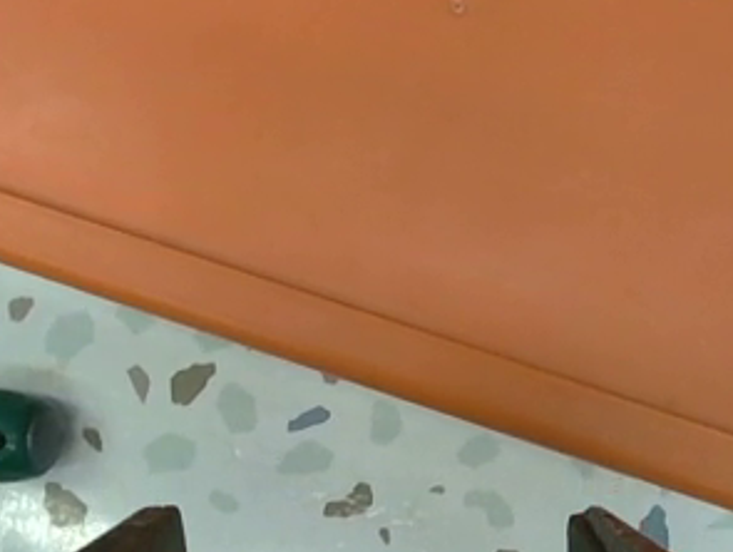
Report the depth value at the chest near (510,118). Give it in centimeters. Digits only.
20.8
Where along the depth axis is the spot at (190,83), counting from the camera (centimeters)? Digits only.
21.7
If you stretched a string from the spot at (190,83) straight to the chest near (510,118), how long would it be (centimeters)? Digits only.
6.9
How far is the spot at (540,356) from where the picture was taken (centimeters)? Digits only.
20.2
